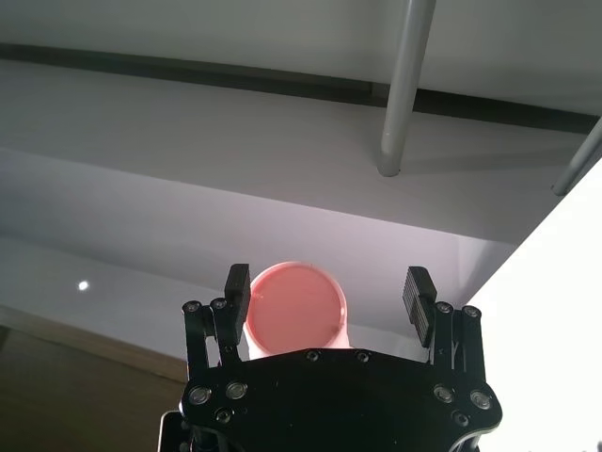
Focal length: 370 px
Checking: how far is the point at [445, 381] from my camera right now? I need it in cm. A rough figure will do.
11 centimeters.
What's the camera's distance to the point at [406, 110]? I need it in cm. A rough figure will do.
68 centimeters.
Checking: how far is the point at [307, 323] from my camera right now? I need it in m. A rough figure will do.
0.18 meters.
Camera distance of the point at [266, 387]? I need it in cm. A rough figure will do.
11 centimeters.
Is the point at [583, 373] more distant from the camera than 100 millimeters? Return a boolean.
True
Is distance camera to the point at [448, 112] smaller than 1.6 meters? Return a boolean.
True
